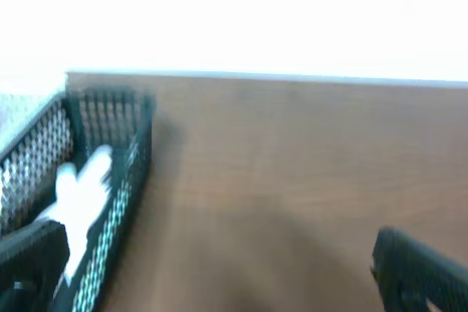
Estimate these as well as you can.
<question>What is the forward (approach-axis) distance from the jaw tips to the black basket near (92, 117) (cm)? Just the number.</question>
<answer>32.1</answer>
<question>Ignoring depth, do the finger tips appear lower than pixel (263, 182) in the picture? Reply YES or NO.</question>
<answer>YES</answer>
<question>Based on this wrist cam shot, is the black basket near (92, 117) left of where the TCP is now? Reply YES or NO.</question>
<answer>YES</answer>
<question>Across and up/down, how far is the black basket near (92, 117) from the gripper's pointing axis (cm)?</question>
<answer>left: 16.6; down: 9.1</answer>
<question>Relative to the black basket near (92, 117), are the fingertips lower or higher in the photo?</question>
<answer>lower</answer>
